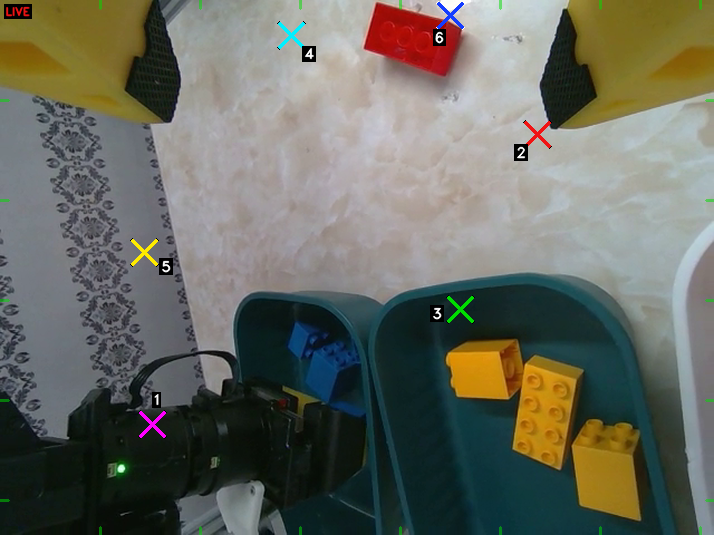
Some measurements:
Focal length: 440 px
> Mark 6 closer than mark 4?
yes
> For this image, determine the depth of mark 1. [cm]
It's roughly 25.8 cm from the lens.
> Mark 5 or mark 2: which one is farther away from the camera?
Mark 5, by depth.
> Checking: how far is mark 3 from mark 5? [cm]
Approximately 50.8 cm.
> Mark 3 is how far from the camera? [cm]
About 32.6 cm from the camera.
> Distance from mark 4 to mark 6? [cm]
Looks like 16.2 cm.
